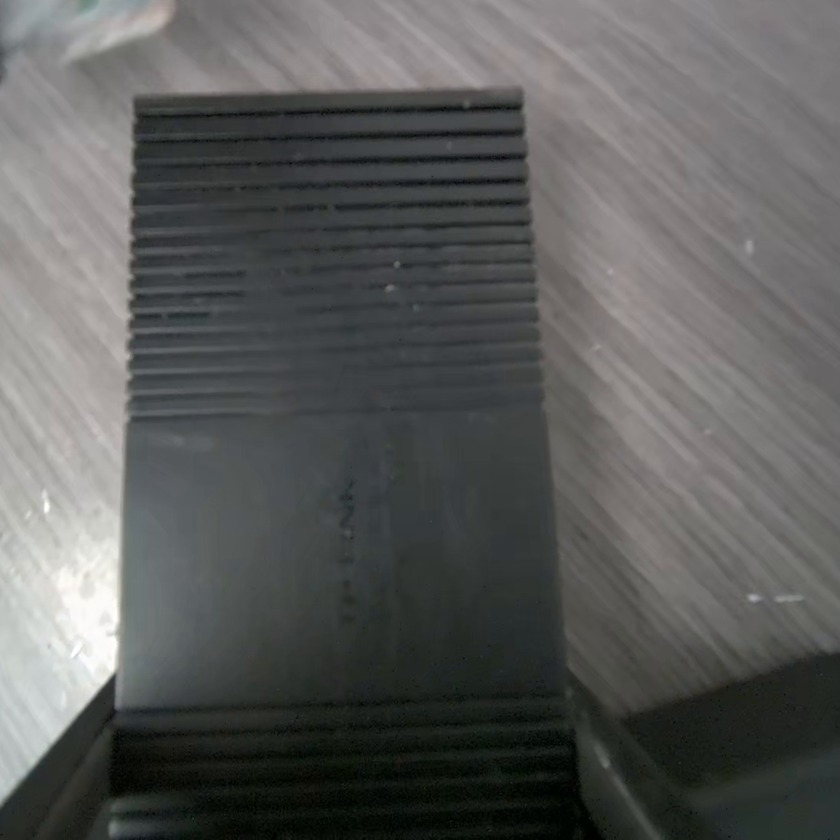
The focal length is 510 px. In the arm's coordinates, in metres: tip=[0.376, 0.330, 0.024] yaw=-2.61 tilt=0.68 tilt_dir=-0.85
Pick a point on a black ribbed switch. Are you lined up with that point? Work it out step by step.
Black ribbed switch: pixel (334, 399)
Going straight down, the gripper lands at: (356, 678)
Gap right in the picture ≈ 0.000 m
Gap up in the picture ≈ 0.045 m
Picture right, in the arm's axes = (cos(yaw), sin(yaw)) = (cos(-2.61), sin(-2.61)) = (-0.862, -0.507)
Picture up, in the arm's axes = (-sin(yaw), cos(yaw)) = (0.507, -0.862)
Move = gap right × picture right + gap up × picture up = 0.000 × (-0.862, -0.507) + 0.045 × (0.507, -0.862) = (0.023, -0.039) m
Goal = tip + move = (0.376, 0.330) + (0.023, -0.039) = (0.399, 0.291) m
Distance to move = √(0.023² + (-0.039)²) = 0.045 m
Lined up (within 0.02 m)? 0.045 ≥ 0.02, so no
